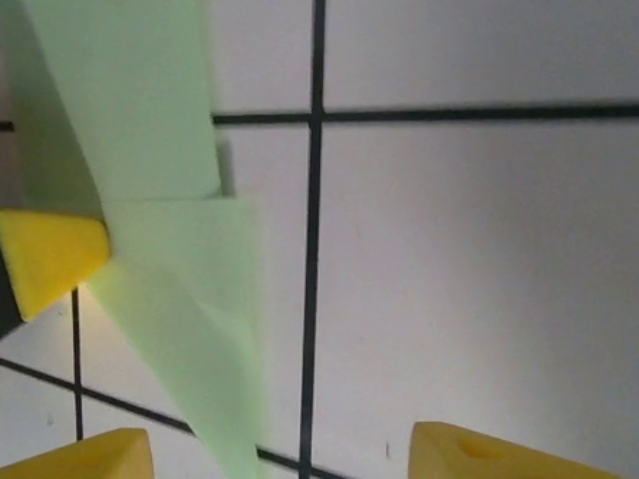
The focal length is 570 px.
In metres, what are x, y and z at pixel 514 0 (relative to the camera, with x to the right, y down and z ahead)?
(0.042, -0.052, 0.127)

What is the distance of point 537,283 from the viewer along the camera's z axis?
0.429 ft

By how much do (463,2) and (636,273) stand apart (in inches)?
2.73

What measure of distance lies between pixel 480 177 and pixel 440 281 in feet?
0.088

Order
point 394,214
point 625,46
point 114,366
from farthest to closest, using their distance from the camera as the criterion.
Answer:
point 114,366 → point 394,214 → point 625,46

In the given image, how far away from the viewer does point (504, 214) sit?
0.435 feet

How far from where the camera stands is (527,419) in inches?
5.31

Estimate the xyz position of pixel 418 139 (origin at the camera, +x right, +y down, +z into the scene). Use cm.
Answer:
(2.4, -2.4, 14.0)

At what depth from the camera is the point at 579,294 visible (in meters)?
0.127

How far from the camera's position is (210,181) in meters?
0.170

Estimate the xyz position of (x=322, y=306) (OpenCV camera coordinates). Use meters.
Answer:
(0.001, 0.018, 0.157)

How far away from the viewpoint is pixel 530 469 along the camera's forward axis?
7.5 centimetres

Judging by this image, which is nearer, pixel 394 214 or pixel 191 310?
pixel 394 214

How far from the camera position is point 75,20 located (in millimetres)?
190

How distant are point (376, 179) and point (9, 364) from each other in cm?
18.4

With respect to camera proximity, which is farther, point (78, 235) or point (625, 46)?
point (78, 235)

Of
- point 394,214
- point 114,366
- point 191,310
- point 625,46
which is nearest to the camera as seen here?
point 625,46

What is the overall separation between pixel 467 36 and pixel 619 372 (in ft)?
0.263

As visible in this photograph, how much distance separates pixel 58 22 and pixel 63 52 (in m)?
0.011

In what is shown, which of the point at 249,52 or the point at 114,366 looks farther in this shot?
the point at 114,366

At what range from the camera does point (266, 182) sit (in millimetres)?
161

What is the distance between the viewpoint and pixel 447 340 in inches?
5.58

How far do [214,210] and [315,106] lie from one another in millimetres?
45
